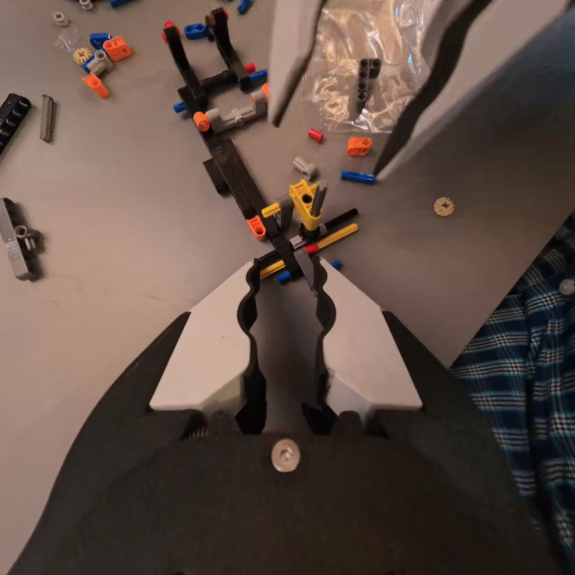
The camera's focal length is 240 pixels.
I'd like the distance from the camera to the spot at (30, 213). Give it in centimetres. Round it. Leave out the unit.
16
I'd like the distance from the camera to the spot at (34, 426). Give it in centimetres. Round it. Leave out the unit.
14
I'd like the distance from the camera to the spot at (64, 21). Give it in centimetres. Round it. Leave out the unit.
17
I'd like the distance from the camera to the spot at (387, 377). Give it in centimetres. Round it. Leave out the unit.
7
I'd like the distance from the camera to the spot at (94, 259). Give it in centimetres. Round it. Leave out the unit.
15
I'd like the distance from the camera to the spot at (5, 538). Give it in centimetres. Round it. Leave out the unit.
13
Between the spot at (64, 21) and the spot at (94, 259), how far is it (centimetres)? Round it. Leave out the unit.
18
